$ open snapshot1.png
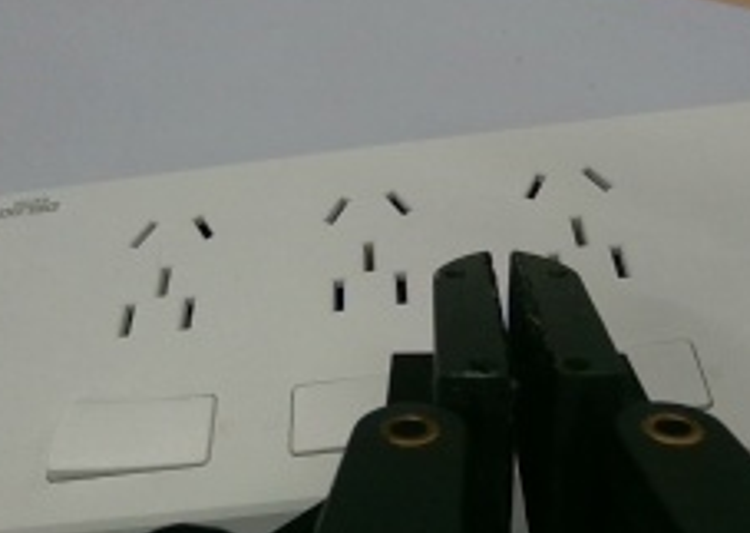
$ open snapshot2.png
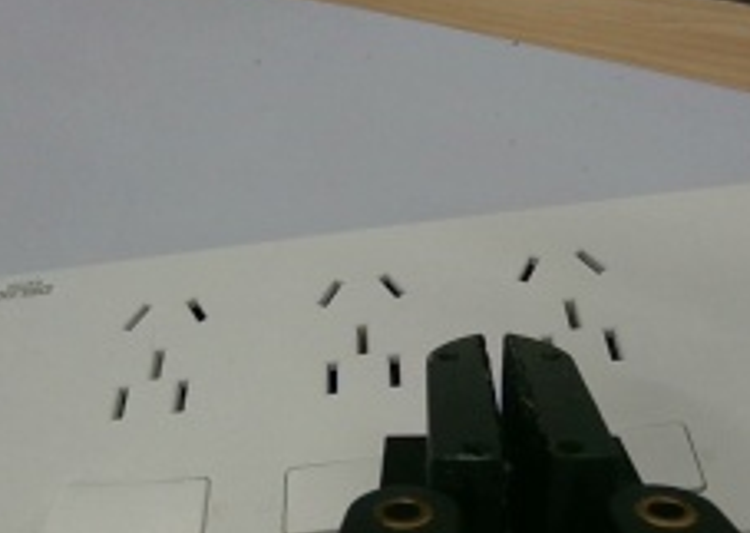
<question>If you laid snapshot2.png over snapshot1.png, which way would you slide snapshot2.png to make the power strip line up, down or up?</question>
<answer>up</answer>
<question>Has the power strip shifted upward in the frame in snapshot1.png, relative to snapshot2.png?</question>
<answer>yes</answer>
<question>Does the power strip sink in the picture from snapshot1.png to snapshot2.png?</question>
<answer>yes</answer>
